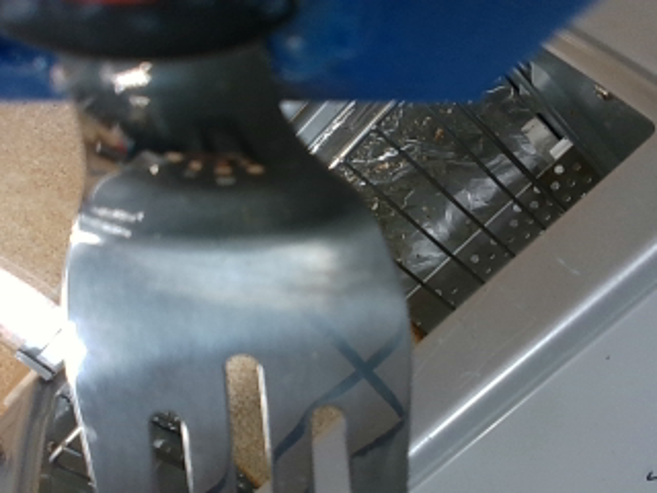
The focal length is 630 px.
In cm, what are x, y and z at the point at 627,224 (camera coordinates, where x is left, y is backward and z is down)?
(-6.9, -15.2, -0.5)

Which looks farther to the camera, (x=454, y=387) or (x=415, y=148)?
(x=415, y=148)

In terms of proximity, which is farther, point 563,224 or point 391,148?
point 391,148

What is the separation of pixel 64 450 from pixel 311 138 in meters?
0.189

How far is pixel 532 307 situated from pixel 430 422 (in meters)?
0.040

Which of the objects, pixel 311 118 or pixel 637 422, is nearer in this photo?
pixel 637 422

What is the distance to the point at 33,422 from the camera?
315 mm

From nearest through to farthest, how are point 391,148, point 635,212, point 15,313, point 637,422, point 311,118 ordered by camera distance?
point 635,212
point 637,422
point 311,118
point 391,148
point 15,313

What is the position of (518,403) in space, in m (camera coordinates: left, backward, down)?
(-0.046, -0.162, 0.041)

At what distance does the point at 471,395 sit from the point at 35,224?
304 mm

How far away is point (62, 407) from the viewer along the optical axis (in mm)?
323

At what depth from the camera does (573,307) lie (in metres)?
0.153

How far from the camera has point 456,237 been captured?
336 mm

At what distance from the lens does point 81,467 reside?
30.6cm

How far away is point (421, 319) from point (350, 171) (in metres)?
0.098

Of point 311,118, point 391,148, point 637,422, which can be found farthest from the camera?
point 391,148

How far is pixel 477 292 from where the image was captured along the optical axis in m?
0.169

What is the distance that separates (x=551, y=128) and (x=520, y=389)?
18.3 centimetres

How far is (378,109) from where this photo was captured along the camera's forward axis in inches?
11.46

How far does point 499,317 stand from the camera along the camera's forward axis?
16.2 cm

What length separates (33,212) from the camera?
0.369m

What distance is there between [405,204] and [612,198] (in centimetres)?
17.5

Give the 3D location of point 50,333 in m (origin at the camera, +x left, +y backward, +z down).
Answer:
(0.158, -0.347, 0.049)
